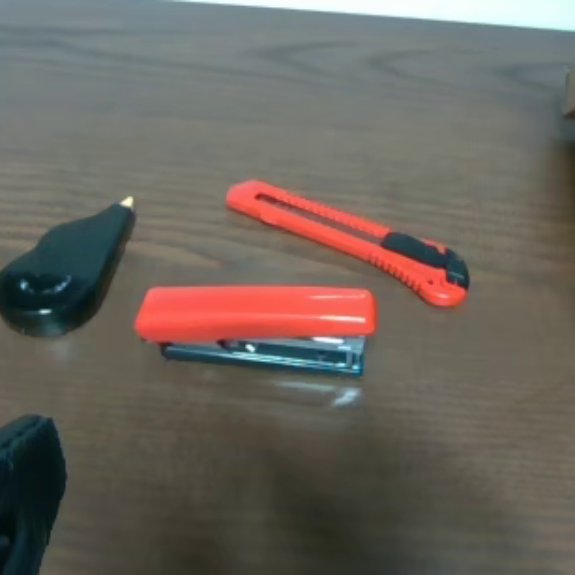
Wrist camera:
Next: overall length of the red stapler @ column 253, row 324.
about 9.9 cm
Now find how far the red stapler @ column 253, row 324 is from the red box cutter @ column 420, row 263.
about 10.3 cm
